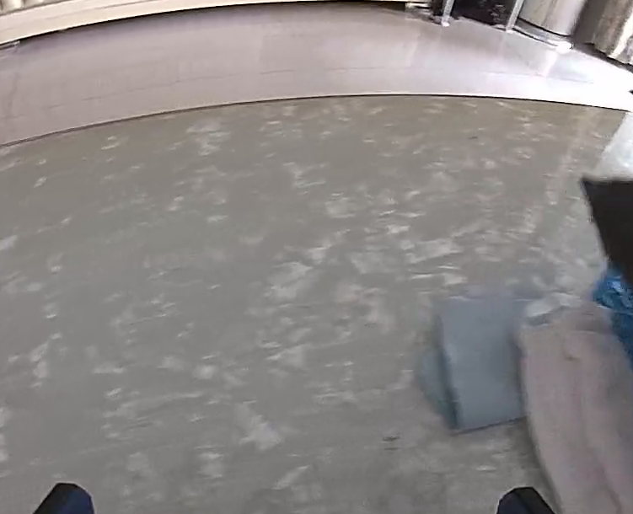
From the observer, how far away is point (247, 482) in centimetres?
21.9

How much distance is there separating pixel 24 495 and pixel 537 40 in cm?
204.3

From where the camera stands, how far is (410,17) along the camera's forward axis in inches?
62.40

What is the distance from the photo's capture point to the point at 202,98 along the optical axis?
1.113 meters

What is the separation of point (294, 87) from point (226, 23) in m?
0.374

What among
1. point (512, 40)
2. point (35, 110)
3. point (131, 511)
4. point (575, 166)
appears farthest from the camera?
point (512, 40)

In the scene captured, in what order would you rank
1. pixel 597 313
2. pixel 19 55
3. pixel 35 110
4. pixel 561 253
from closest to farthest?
pixel 597 313 < pixel 561 253 < pixel 35 110 < pixel 19 55

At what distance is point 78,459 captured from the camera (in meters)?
0.212

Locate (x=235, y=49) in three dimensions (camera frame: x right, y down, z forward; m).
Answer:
(-0.202, -0.552, 1.269)

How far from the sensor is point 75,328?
25.6cm

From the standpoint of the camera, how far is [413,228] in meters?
0.339

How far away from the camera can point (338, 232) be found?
12.86 inches

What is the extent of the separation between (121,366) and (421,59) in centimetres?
138.0

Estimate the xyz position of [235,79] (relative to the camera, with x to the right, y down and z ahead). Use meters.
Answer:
(-0.186, -0.430, 1.177)

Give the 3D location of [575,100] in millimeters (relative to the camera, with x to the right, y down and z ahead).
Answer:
(836, -537, 1484)

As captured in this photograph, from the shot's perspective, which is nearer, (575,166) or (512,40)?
(575,166)

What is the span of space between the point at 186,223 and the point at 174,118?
114 millimetres

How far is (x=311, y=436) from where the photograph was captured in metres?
0.238

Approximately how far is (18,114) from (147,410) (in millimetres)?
1063

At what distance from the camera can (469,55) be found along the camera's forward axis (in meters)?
1.491

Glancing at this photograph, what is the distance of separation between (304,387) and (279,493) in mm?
57

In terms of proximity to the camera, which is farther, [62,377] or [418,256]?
[418,256]
